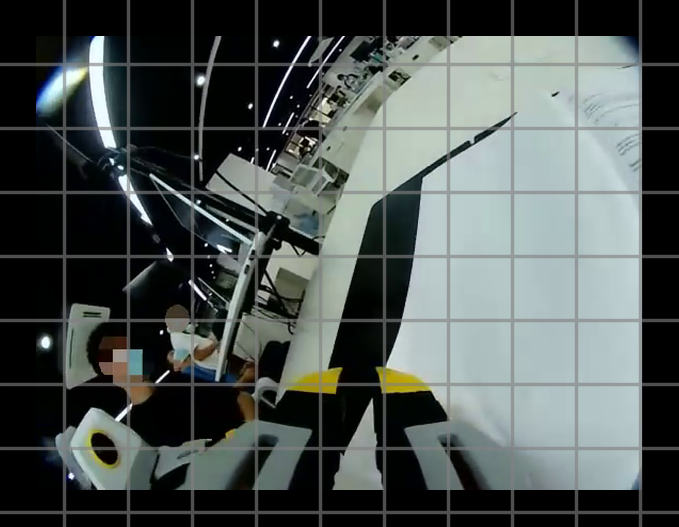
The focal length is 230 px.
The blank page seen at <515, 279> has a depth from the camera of 0.10 m.
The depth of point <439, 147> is 0.24 m.
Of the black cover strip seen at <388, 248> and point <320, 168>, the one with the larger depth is point <320, 168>.
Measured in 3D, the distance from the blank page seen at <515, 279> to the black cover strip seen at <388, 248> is 0.16 m.
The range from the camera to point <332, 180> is 2.89 m.
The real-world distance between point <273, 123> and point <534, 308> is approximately 5.89 m.
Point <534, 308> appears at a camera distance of 0.08 m.
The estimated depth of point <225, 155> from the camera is 4.12 m.
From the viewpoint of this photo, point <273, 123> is 4.55 m away.
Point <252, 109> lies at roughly 3.77 m from the camera.
